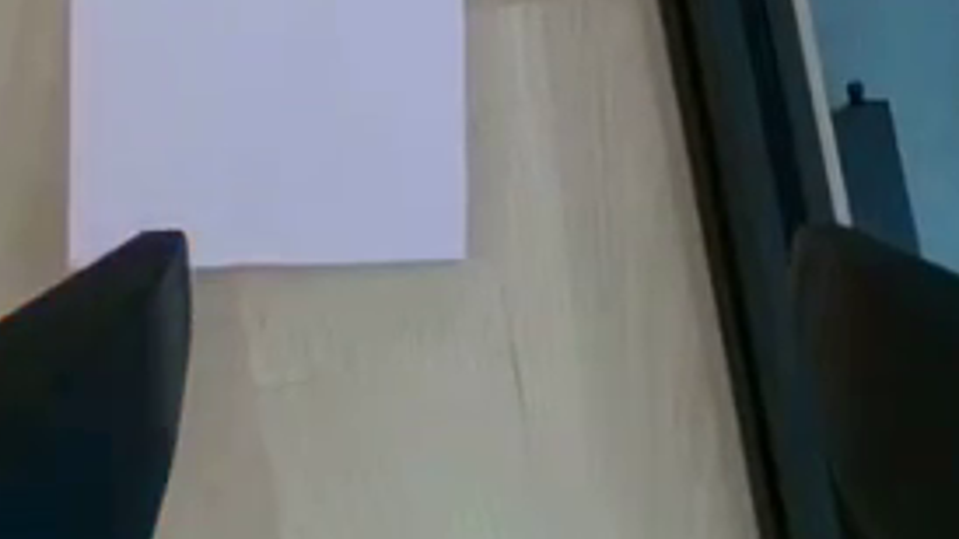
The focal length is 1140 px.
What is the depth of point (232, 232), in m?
0.219
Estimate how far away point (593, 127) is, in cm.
24.1
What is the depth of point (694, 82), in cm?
24.5
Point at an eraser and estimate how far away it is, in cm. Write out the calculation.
Position in the image: (271, 68)
Opposite edges: (68, 68), (463, 68)
Size in the image = 463 - 68 = 395 px
Actual size ~ 7.8 cm
Distance from the camera = focal length * actual size / size in the image = 1140 * 7.8 / 395 = 22.5 cm
